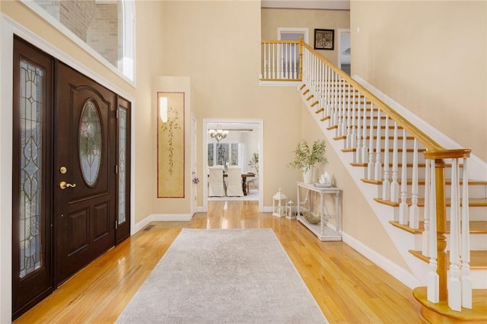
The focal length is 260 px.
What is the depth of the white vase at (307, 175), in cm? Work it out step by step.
Edges: (307, 167), (307, 183)
Actual size ≈ 28.1 cm
Size in pixels = 183 - 167 = 16 px
Distance = focal length · actual size / size in pixels = 260 · 28.1 / 16 = 456.6 cm
